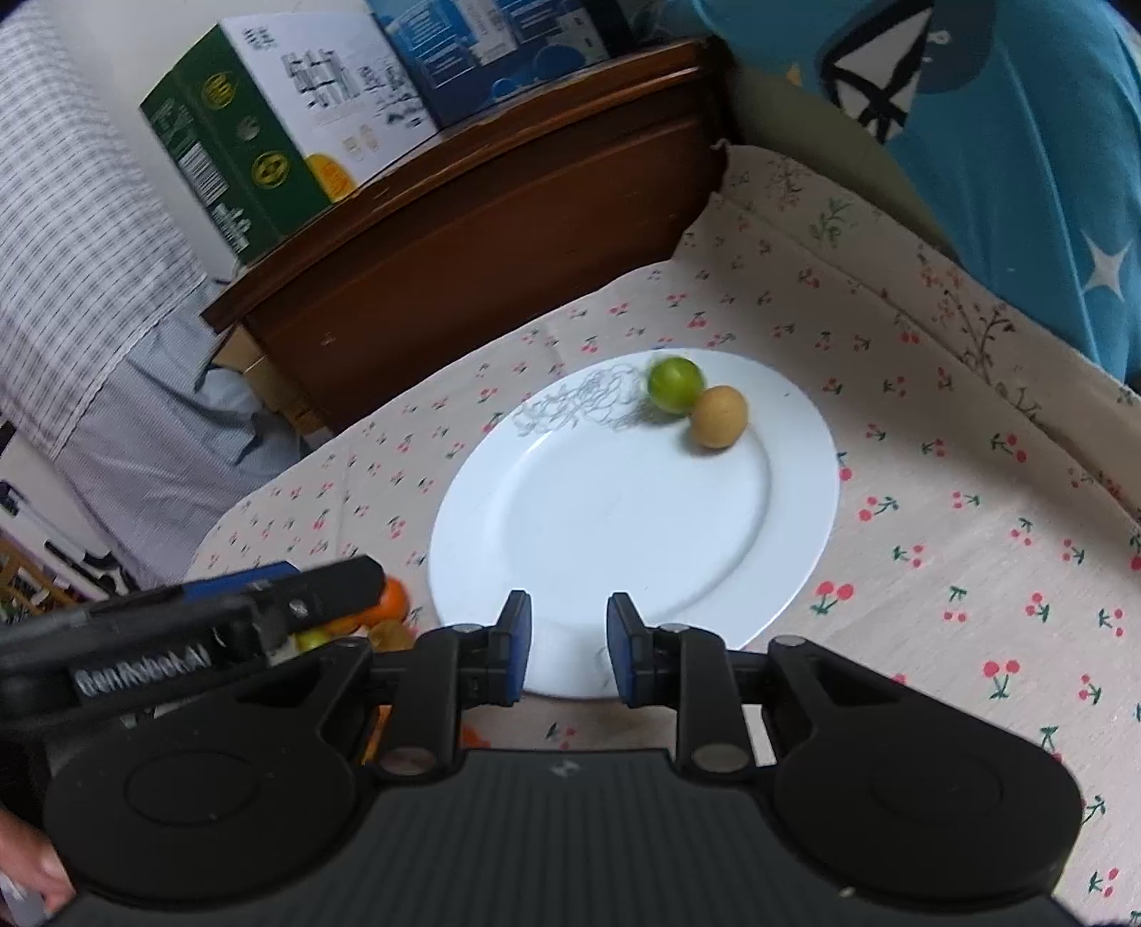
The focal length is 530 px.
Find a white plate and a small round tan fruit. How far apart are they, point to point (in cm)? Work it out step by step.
White plate: pixel (588, 497), depth ≈ 27.2 cm
Small round tan fruit: pixel (719, 416), depth ≈ 24.3 cm
Gap in the image plane ≈ 7.2 cm
Depth gap = 27.2 - 24.3 = 2.9 cm
Distance = sqrt(gap in the image plane^2 + depth gap^2) = sqrt(7.2^2 + 2.9^2) = 7.8 cm
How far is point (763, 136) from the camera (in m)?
0.297
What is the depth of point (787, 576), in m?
0.187
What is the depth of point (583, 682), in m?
0.194
